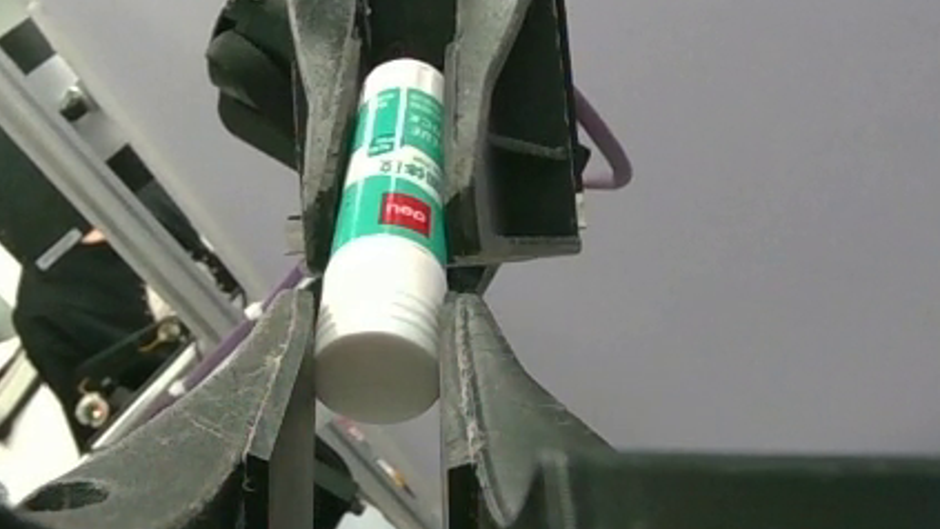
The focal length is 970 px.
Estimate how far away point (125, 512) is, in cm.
6.6
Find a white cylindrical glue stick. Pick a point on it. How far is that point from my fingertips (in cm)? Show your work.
Where the fingertips would meet: pixel (393, 310), depth ≈ 14.9 cm
White cylindrical glue stick: pixel (383, 281), depth ≈ 14.0 cm
Forward = object depth - fingertip depth = 14.0 - 14.9 = -0.9 cm
Right of the fingertips ≈ -0.1 cm
Down from the fingertips ≈ -0.5 cm
Distance = sqrt(forward^2 + right^2 + down^2) = sqrt((-0.9)^2 + (-0.1)^2 + (-0.5)^2) = 1.0 cm
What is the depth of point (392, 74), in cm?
19.3
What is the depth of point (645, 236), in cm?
73.2
